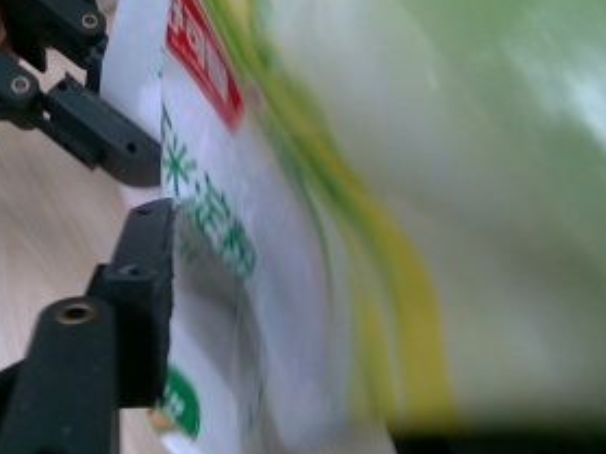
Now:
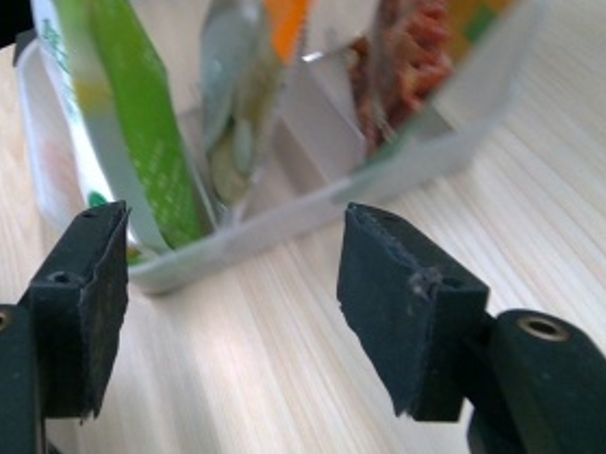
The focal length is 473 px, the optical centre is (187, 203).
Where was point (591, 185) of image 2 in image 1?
out of view
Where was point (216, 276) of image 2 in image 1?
hidden
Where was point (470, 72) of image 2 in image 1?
out of view
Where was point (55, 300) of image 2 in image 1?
on the gripper
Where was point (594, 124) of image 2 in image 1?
out of view
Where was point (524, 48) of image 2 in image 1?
out of view
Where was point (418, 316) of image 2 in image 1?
on the gripper
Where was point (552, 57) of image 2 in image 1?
out of view
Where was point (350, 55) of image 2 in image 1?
out of view
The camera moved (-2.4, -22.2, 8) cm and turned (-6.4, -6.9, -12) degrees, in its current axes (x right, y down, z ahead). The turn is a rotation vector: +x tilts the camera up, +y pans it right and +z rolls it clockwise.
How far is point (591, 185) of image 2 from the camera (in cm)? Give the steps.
Match in image 1: out of view, so can't triangulate
Depth by eye ≈ 24.5 cm
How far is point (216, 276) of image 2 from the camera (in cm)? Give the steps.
Match in image 1: hidden, so can't triangulate
Depth by eye ≈ 26.9 cm
